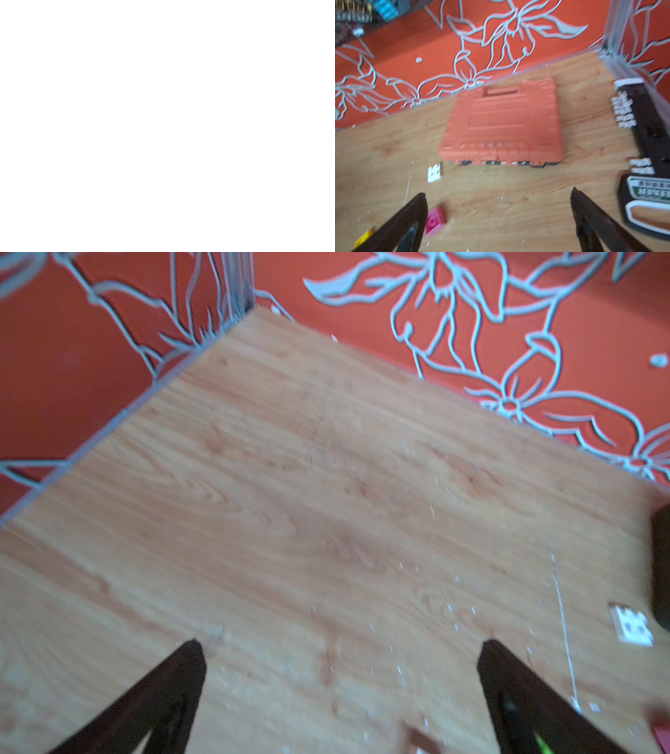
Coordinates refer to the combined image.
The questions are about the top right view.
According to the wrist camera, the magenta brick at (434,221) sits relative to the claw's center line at 0.217 metres down.
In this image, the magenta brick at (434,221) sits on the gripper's left.
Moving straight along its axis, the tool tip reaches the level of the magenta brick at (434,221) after 0.112 metres.
